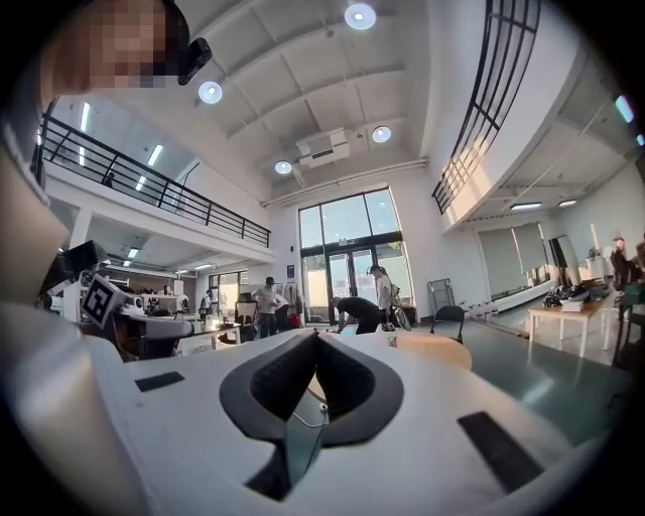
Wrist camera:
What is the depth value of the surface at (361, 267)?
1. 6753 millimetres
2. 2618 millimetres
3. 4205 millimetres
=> 3
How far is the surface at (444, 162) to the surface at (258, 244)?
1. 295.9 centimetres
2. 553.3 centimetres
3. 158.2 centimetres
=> 2
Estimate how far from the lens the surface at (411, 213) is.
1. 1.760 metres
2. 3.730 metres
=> 2
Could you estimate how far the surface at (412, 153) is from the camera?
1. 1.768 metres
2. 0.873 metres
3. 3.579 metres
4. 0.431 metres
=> 3
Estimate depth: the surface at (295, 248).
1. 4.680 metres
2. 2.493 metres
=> 1
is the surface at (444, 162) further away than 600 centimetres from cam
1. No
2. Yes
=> 1
